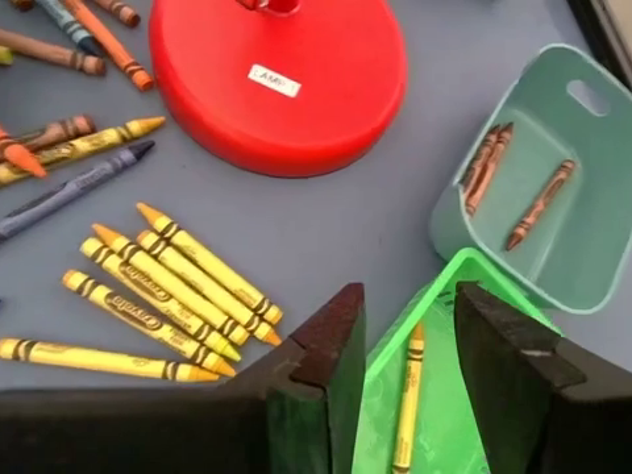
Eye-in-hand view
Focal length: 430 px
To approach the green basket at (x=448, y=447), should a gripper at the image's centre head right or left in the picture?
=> right
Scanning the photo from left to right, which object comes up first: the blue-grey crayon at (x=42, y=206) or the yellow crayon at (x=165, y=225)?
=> the blue-grey crayon
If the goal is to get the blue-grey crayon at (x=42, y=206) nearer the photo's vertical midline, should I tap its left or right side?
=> left
